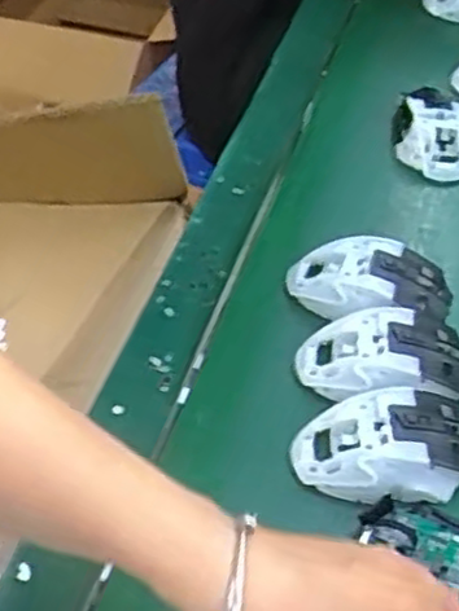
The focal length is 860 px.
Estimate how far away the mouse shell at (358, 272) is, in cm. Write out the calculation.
Endpoints: (285, 279), (445, 278)
Real size: about 11.4 cm
Apparent size = sqrt((445 - 285)^2 + (279 - 278)^2) = 160 px
Depth = focal length * real size / apparent size = 860 * 11.4 / 160 = 61.3 cm
